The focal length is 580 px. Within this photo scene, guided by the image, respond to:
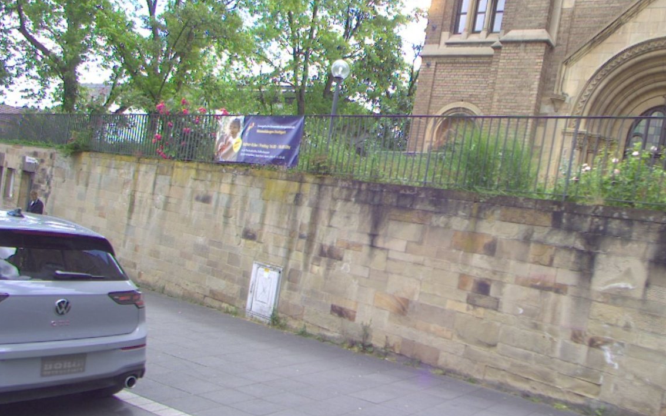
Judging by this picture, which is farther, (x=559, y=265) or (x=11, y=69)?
(x=11, y=69)

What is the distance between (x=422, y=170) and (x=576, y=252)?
9.29 ft

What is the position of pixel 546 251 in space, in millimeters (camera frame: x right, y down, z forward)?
(2443, 463, 6391)

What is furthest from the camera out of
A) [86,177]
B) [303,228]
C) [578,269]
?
[86,177]

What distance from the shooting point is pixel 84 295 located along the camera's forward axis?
427 cm

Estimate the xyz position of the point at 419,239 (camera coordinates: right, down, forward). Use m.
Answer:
(1.18, 0.41, 7.74)

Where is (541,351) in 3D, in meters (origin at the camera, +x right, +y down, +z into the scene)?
(2.36, 1.56, 6.24)

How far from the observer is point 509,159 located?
7483mm

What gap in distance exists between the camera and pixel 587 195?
21.4 feet

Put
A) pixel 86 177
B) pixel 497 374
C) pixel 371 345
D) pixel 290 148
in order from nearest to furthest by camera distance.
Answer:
pixel 497 374 → pixel 371 345 → pixel 290 148 → pixel 86 177

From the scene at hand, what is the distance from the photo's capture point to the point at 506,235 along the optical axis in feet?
22.4

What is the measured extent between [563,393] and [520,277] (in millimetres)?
1364

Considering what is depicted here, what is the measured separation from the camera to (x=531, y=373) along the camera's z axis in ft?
20.7

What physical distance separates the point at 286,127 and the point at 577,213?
5655 mm

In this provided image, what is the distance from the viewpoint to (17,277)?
13.0 feet

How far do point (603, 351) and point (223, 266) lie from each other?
7.09 m

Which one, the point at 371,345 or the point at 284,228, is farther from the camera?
the point at 284,228

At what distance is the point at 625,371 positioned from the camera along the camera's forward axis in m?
5.57

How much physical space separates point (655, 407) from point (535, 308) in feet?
5.29

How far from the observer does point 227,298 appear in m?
10.7

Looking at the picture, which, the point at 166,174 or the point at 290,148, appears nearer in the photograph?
the point at 290,148

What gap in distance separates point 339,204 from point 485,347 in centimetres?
325

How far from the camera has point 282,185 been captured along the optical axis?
9.97m
